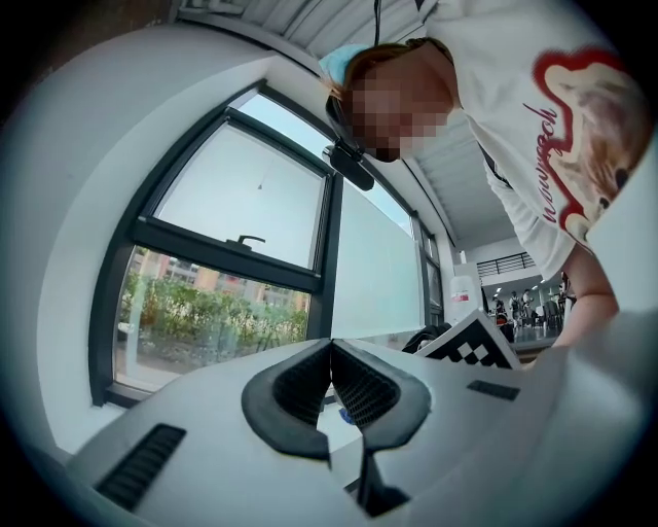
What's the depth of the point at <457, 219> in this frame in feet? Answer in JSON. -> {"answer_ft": 9.4}
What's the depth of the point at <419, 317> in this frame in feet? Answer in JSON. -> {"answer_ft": 5.9}
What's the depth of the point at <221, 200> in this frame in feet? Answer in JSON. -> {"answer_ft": 2.0}
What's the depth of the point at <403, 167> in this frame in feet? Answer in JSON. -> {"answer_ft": 5.6}
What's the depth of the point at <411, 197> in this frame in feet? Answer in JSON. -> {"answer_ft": 7.1}
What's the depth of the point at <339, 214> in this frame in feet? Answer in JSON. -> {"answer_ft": 3.3}
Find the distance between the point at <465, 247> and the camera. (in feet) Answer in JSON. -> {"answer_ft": 11.1}
